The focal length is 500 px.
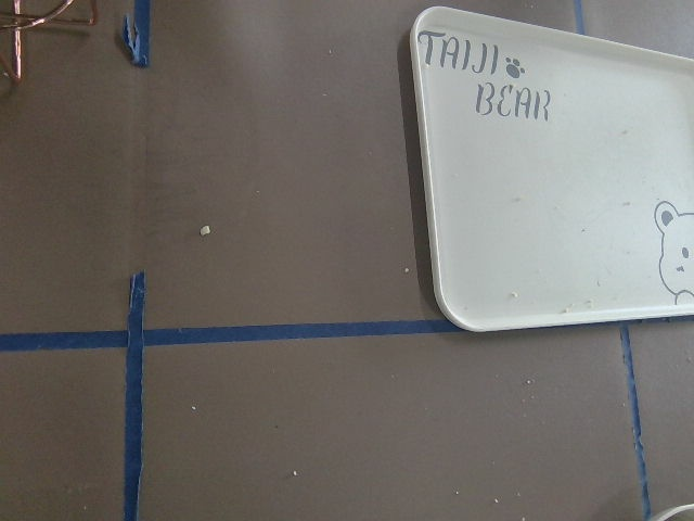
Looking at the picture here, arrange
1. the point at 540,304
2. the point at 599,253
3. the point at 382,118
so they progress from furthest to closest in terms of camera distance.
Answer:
1. the point at 599,253
2. the point at 540,304
3. the point at 382,118

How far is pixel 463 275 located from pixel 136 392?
243 mm

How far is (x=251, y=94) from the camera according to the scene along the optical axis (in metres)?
0.352

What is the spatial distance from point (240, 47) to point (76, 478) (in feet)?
0.957

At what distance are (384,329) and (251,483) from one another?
133 millimetres

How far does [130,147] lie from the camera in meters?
0.318

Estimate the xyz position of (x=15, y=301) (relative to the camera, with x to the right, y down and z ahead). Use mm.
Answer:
(-186, 21, 282)

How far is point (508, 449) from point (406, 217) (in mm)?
192

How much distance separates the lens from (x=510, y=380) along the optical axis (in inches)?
15.46

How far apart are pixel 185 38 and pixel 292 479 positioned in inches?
11.81

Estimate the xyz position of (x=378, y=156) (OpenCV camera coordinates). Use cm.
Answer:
(2.4, -8.1, 38.2)

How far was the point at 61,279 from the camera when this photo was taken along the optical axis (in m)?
0.292

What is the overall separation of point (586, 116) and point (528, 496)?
1.101 ft

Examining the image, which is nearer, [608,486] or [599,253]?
[608,486]

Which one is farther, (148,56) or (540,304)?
(540,304)

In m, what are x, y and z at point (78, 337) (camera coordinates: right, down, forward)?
(-0.155, 0.042, 0.290)

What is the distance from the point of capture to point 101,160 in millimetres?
310

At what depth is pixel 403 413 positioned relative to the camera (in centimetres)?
35.6

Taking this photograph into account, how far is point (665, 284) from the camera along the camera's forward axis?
1.547 ft

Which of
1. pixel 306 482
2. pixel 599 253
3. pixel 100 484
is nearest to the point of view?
pixel 100 484

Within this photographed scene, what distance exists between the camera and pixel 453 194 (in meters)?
0.400

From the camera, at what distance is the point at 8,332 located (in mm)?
278

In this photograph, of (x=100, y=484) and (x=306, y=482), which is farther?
(x=306, y=482)
